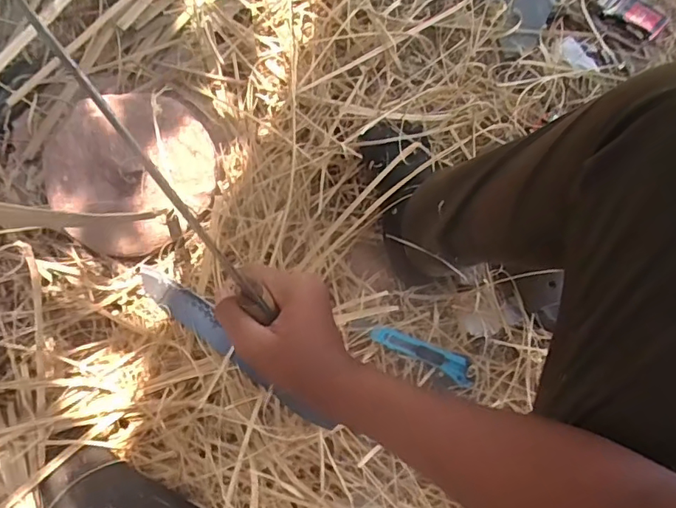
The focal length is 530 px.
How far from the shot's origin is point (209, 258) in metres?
0.660

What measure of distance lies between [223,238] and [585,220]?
1.529 feet

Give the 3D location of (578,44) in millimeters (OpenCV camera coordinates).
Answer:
(345, -300, 762)

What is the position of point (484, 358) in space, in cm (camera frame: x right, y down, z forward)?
(18.9, 13.5, 68.7)

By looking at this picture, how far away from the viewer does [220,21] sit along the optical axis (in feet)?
2.435

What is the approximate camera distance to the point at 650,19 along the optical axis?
749mm

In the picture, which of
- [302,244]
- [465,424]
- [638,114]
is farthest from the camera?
[302,244]

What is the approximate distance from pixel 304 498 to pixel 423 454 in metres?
0.336

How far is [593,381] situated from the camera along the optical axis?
338 mm

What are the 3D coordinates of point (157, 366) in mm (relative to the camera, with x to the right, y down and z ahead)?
(-227, 142, 669)

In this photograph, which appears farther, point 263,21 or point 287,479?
point 263,21

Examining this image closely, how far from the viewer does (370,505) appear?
0.636 m

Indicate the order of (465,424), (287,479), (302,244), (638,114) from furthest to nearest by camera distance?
(302,244) > (287,479) > (465,424) > (638,114)

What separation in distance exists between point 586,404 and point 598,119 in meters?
0.188

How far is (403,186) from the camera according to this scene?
0.674 m

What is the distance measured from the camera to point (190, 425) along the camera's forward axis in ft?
2.204

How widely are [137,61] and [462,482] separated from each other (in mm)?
711

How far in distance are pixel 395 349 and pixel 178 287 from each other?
287 mm

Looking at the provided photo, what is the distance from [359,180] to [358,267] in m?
0.122

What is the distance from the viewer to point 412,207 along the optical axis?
0.618 m

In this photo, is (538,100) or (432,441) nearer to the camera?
(432,441)

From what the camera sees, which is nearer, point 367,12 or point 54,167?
point 54,167

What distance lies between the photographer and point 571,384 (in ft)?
1.163
